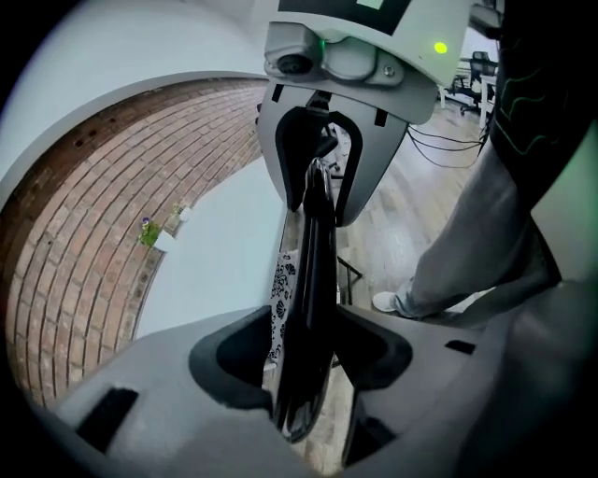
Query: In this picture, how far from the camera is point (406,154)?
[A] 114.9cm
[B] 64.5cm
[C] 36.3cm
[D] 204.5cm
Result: A
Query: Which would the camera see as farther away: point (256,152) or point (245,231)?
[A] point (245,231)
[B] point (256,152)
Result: B
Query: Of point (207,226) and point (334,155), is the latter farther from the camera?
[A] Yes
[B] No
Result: A
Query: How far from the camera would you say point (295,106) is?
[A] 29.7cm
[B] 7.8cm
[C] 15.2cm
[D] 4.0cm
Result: B
